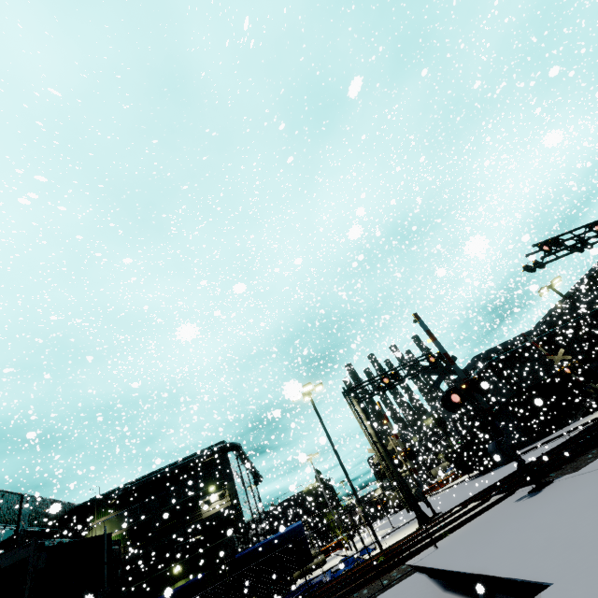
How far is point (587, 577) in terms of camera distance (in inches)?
139

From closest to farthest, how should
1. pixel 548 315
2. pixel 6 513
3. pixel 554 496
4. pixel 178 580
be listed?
pixel 554 496 → pixel 178 580 → pixel 6 513 → pixel 548 315

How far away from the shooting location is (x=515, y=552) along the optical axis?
557cm

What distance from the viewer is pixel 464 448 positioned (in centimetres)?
3644

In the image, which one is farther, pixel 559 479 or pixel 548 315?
pixel 548 315

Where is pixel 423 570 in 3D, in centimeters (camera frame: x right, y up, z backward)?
(353, -768, -846)

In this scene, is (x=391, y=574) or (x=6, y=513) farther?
(x=6, y=513)

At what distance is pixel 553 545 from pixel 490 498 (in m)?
10.0

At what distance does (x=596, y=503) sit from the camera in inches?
226

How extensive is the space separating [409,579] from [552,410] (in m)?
37.1

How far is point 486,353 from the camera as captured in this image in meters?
38.5

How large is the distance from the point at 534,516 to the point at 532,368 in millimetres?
39311

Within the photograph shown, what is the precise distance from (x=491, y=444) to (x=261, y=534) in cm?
4100

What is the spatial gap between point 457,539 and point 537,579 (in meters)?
6.40

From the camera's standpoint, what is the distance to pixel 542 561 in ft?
15.2

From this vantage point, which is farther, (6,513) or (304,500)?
(304,500)

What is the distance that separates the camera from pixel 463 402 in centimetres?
1134

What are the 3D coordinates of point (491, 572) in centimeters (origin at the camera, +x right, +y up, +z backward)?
(342, -484, -530)

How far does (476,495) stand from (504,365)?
27.3 m

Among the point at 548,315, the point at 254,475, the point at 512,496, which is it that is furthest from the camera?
the point at 548,315

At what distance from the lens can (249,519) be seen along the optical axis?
34844mm

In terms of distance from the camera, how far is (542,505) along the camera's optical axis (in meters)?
7.63

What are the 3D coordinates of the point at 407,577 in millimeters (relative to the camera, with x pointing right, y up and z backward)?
(3271, -8381, -8984)
